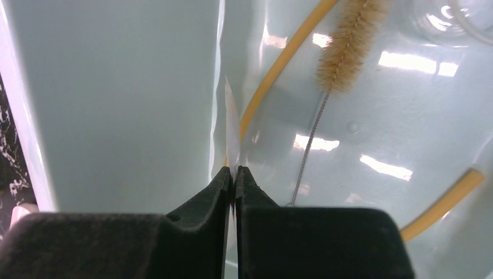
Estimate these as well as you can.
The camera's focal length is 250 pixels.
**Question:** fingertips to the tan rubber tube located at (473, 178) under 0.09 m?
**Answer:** No

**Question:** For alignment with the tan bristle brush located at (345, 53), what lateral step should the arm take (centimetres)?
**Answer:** That's 7.0 cm to the right.

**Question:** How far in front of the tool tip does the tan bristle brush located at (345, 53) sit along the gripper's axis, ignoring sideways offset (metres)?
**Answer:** Roughly 0.059 m ahead of the tips.

